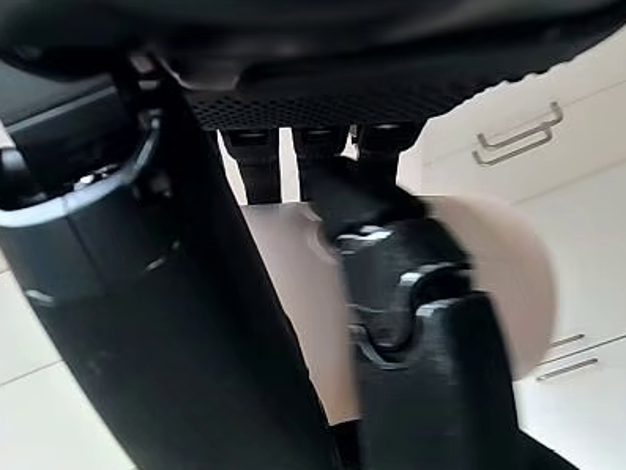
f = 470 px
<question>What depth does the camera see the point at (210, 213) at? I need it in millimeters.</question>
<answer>65 mm</answer>
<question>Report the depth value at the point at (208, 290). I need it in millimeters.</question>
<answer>65 mm</answer>
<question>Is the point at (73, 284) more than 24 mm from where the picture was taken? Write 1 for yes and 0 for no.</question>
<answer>1</answer>
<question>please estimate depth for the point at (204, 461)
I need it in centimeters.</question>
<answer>7.4 cm</answer>
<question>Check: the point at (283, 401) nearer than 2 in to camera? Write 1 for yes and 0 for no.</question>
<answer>0</answer>
